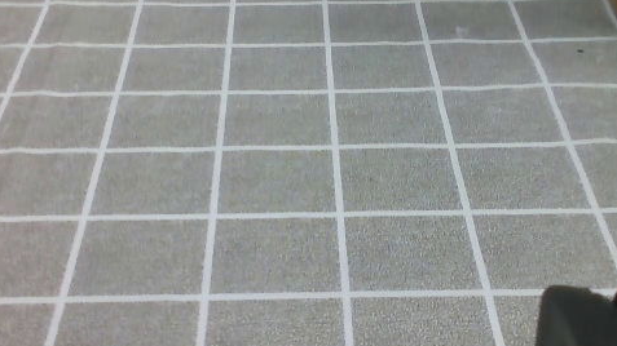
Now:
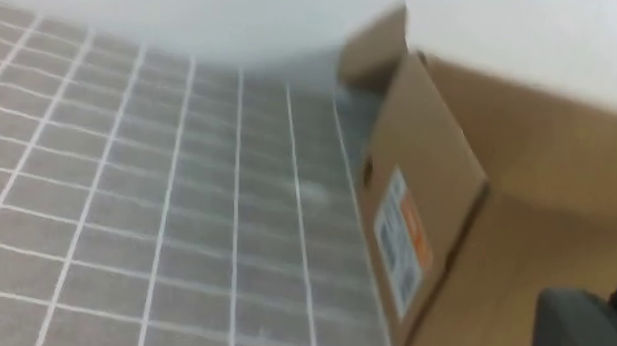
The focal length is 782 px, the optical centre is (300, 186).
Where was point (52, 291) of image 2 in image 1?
[224, 34]
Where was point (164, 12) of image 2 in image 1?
out of view
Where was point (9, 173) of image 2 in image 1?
out of view
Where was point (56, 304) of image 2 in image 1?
[232, 44]
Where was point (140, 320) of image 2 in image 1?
[322, 44]
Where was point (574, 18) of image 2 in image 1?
out of view
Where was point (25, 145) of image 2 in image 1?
out of view
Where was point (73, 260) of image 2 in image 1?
[237, 3]
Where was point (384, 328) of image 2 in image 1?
out of view
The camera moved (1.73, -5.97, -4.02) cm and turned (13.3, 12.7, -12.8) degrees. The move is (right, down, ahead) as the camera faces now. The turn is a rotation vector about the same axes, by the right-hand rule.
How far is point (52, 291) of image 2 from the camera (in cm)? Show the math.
Match in image 1: (224, 34)
Lens distortion: small
Without the rotation = (224, 34) rotated by (-13.3, -12.7, 12.8) degrees = (63, 181)
Shift in y = 181 − 291 = -110 px
Pixels from centre = 181 − 186 = -5 px
Depth = (focal length × move down − pixels from centre × move ahead) ÷ shift = (782 × (-5.97) − (-5) × (-4.02)) ÷ (-110) = (-4668.54 − 20.1) ÷ (-110) = -4688.64 ÷ (-110) = 42.6 cm
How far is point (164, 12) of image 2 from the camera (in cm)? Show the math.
Match in image 1: out of view, so can't triangulate
Estimated depth ≈ 75.7 cm
